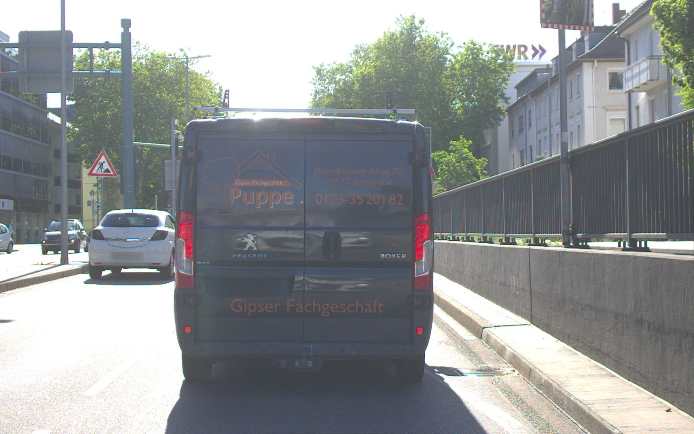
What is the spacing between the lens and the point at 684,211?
30.2ft

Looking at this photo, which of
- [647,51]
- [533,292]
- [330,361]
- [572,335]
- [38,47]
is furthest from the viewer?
[647,51]

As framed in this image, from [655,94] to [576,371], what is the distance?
56.5 m

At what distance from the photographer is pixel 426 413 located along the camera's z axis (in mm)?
9006

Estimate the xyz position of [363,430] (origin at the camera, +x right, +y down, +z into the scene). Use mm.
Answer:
(125, 1459, 8359)

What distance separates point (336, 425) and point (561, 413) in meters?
1.68

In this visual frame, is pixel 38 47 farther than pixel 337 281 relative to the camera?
Yes

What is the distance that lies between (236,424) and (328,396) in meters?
1.48

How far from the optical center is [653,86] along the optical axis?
205 feet

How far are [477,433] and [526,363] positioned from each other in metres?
2.91

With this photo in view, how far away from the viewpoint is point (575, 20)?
41.4 feet

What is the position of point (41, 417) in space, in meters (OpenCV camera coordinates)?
(-2.13, 1.42, 8.69)

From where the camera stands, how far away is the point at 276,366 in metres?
10.0

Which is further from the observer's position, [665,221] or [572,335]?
[572,335]

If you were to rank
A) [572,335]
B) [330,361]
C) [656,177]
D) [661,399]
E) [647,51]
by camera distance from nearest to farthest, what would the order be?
[661,399] → [330,361] → [656,177] → [572,335] → [647,51]

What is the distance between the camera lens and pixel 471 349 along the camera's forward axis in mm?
12979

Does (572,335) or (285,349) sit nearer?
(285,349)

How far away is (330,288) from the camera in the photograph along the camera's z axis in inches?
367

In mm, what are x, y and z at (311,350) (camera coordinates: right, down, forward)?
(-252, 1035, 9339)

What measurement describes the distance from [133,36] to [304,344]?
101 ft

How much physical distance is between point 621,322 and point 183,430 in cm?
366

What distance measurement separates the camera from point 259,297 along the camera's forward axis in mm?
9342

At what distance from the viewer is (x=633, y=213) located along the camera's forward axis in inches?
424
